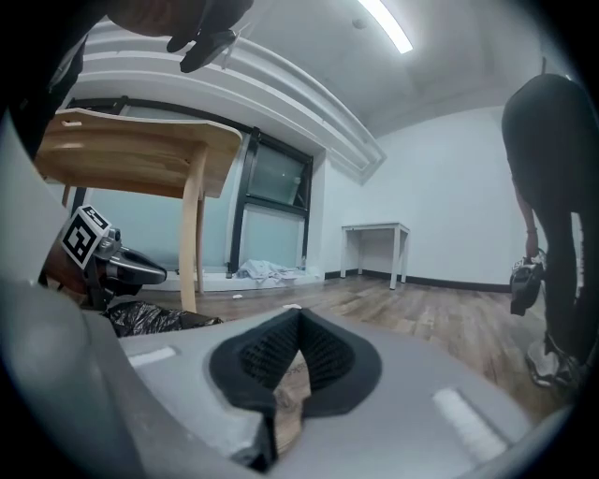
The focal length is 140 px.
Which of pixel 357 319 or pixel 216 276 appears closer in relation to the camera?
pixel 357 319

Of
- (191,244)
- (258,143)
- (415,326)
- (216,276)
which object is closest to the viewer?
(191,244)

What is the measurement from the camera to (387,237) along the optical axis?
6.832ft

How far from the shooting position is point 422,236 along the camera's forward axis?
1660 mm

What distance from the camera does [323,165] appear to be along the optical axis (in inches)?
74.28

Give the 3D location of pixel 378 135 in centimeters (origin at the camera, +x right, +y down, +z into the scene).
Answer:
(159.7, -212.5, 227.0)

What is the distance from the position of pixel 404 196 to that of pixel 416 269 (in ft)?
3.742

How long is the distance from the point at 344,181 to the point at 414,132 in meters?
1.611

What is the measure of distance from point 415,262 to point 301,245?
5.590 ft

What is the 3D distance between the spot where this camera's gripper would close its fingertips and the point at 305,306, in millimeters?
929

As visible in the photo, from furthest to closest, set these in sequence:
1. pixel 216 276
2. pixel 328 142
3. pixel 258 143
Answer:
pixel 328 142, pixel 258 143, pixel 216 276

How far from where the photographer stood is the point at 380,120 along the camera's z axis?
7.319ft

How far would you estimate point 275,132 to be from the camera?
1.577 m

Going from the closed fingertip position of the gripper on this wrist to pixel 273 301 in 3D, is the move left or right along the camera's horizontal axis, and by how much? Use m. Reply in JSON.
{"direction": "left", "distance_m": 0.187}

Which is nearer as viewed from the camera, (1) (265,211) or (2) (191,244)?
(2) (191,244)

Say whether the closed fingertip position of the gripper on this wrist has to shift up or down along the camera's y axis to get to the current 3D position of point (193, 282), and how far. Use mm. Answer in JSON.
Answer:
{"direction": "down", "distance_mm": 84}

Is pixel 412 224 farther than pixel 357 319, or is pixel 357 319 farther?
pixel 412 224

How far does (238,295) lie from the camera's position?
39.54 inches

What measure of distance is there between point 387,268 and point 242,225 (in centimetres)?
220.8

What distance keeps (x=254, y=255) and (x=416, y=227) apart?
229.8cm

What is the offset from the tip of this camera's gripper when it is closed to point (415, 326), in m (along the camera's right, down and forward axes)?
(0.680, 0.458, 0.504)

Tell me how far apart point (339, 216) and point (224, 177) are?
1.715m

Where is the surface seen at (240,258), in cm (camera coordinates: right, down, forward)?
(-66.8, 21.8, 148.3)

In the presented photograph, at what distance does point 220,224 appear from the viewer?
139.0cm

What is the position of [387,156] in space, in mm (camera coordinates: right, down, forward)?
(1609, -1516, 2126)

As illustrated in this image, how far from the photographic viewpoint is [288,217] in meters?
1.913

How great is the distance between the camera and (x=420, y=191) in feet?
5.544
